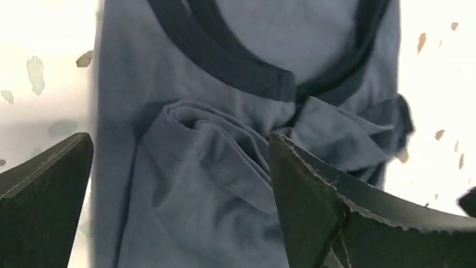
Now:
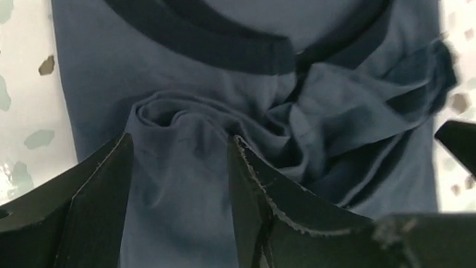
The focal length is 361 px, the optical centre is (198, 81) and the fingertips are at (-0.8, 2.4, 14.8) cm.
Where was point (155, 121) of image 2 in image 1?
[183, 123]
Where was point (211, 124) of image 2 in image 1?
[226, 135]
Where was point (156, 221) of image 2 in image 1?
[160, 224]
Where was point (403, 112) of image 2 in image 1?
[380, 146]
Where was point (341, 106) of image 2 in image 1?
[332, 135]
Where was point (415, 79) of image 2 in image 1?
[384, 123]
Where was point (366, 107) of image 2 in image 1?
[353, 138]
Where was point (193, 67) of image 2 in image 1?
[211, 84]
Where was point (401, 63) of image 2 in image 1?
[368, 110]
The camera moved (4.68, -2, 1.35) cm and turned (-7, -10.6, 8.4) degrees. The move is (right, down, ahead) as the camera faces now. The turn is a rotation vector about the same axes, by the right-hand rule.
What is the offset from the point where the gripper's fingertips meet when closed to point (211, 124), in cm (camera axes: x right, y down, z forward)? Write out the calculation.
Same point in image 1: (226, 135)
Lens distortion: small
Without the rotation = (226, 135) rotated by (7, 10.6, -8.4) degrees = (299, 82)
Disparity in x = 299 - 211 = 88 px
Pixels from centre = 299 - 198 = 101 px
Depth = (focal length · move right - pixels from centre · move ahead) / disparity = (361 · 4.68 - 101 · 1.35) / 88 = (1689.48 - 136.35) / 88 = 1553.13 / 88 = 17.6 cm
Right of the camera = (x - centre x) · depth / focal length = (211 - 198) · 17.6 / 361 = 0.6 cm
Down from the camera = (y - centre y) · depth / focal length = (124 - 81) · 17.6 / 361 = 2.1 cm
Offset = (right, down, depth) - fingertips = (0.6, 2.1, 17.6) - (-0.8, 2.4, 14.8) = (1.4, -0.3, 2.8) cm
Between the fingers? no
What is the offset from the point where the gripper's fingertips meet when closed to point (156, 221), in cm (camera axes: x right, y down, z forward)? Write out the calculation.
Same point in image 1: (160, 224)
Lens distortion: small
Without the rotation = (160, 224) rotated by (7, 10.6, -8.4) degrees = (244, 174)
Disparity in x = 244 - 156 = 88 px
Pixels from centre = 244 - 198 = 46 px
Depth = (focal length · move right - pixels from centre · move ahead) / disparity = (361 · 4.68 - 46 · 1.35) / 88 = (1689.48 - 62.1) / 88 = 1627.38 / 88 = 18.5 cm
Right of the camera = (x - centre x) · depth / focal length = (156 - 198) · 18.5 / 361 = -2.2 cm
Down from the camera = (y - centre y) · depth / focal length = (221 - 81) · 18.5 / 361 = 7.2 cm
Offset = (right, down, depth) - fingertips = (-2.2, 7.2, 18.5) - (-0.8, 2.4, 14.8) = (-1.4, 4.8, 3.7) cm
Between the fingers? no
